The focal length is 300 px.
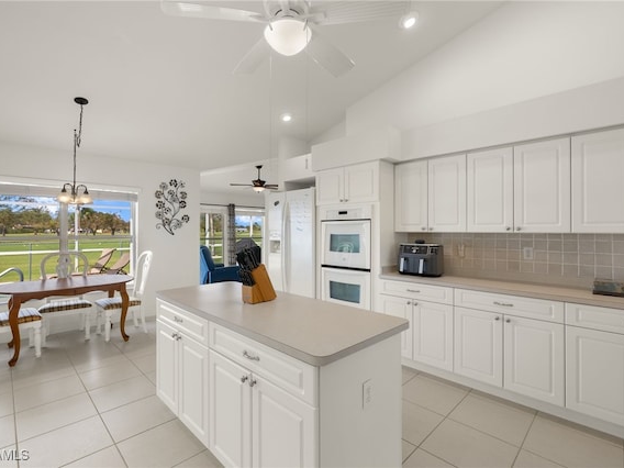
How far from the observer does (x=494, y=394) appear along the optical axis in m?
2.52

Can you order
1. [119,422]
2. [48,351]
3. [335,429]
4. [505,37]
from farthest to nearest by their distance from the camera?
1. [48,351]
2. [505,37]
3. [119,422]
4. [335,429]

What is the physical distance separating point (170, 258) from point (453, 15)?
199 inches

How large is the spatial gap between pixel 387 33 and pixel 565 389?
3.32 metres

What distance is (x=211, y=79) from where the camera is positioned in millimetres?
3102

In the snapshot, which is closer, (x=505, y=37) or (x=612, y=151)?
(x=612, y=151)

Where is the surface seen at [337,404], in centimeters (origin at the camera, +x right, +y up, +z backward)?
(10, -69, -121)

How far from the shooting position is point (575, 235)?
2538mm

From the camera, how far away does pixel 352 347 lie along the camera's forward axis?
123 cm

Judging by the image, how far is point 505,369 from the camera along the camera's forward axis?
2.39m

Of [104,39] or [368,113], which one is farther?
[368,113]

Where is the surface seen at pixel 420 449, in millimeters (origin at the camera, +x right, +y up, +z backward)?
(684, -1371, -1924)

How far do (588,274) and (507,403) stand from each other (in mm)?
1230

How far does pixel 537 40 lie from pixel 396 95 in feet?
4.44

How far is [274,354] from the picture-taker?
1.31m

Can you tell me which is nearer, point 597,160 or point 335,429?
point 335,429

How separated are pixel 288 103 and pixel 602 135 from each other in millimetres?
3036

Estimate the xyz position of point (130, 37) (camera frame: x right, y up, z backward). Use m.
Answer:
(-1.48, 1.59, -2.40)

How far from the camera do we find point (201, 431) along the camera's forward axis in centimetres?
175

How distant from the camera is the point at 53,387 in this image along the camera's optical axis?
260 centimetres

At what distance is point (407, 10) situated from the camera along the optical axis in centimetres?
146

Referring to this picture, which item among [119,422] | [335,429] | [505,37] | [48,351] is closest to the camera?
[335,429]

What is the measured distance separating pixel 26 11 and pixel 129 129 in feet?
5.61
